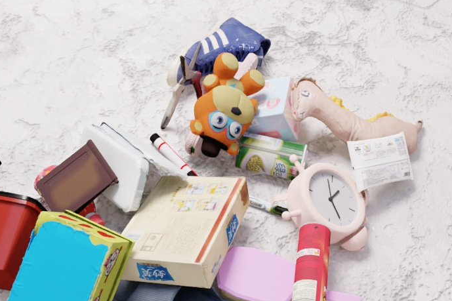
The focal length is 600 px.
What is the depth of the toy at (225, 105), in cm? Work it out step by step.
Opposite edges: (235, 56), (209, 157)
Physical span across the line of sight ≈ 17.7 cm
Apparent span = sqrt((235 - 209)^2 + (157 - 56)^2) = 104 px
Distance = focal length * physical span / apparent span = 600 * 17.7 / 104 = 102.1 cm
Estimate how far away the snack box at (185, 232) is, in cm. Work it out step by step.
Opposite edges: (122, 232), (236, 232)
Physical span across the line of sight ≈ 17.8 cm
Apparent span = 236 - 122 = 114 px
Distance = focal length * physical span / apparent span = 600 * 17.8 / 114 = 93.7 cm
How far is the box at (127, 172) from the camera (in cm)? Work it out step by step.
Opposite edges: (83, 131), (186, 177)
Physical span across the line of sight ≈ 18.8 cm
Apparent span = sqrt((186 - 83)^2 + (177 - 131)^2) = 113 px
Distance = focal length * physical span / apparent span = 600 * 18.8 / 113 = 99.8 cm
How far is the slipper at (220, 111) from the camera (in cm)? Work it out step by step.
Opposite edges: (235, 56), (209, 157)
Physical span across the line of sight ≈ 19.3 cm
Apparent span = sqrt((235 - 209)^2 + (157 - 56)^2) = 104 px
Distance = focal length * physical span / apparent span = 600 * 19.3 / 104 = 111.3 cm
